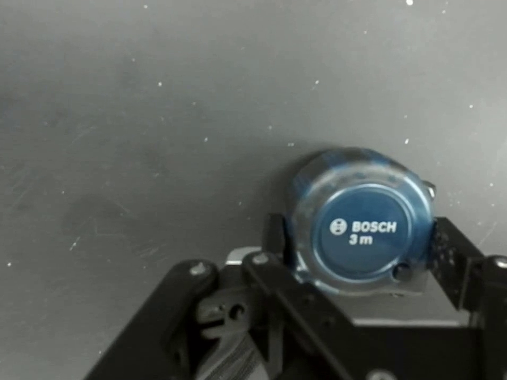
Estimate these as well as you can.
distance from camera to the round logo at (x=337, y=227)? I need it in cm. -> Roughly 15 cm.
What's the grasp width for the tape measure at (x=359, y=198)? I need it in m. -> Probably around 0.06 m.
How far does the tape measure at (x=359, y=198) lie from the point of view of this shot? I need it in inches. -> It's about 6 in away.
